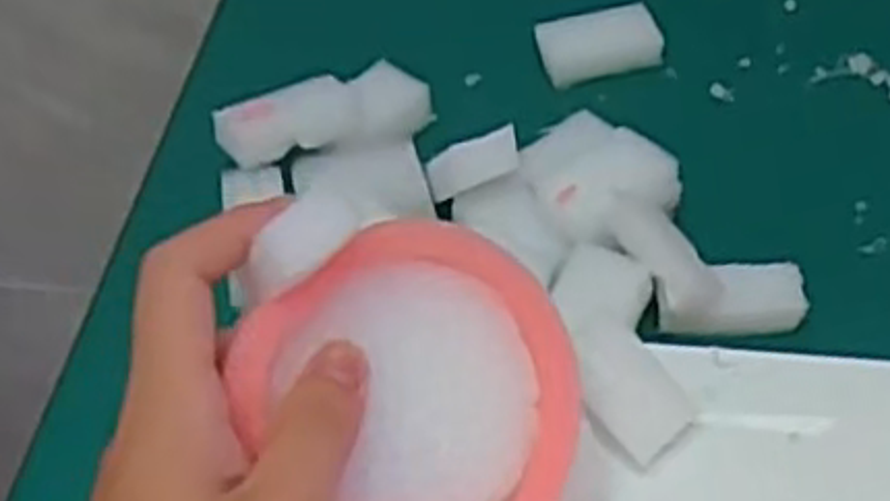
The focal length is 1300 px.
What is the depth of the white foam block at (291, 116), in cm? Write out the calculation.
Endpoints: (218, 145), (352, 99)
Real span ~ 5.5 cm
Span in the image = sqrt((352 - 218)**2 + (145 - 99)**2) = 142 px
Depth = focal length * real span / span in the image = 1300 * 5.5 / 142 = 50.4 cm
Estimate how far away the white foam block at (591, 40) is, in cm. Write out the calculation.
Endpoints: (540, 60), (661, 31)
Real span ~ 5.6 cm
Span in the image = sqrt((661 - 540)**2 + (60 - 31)**2) = 124 px
Depth = focal length * real span / span in the image = 1300 * 5.6 / 124 = 58.7 cm
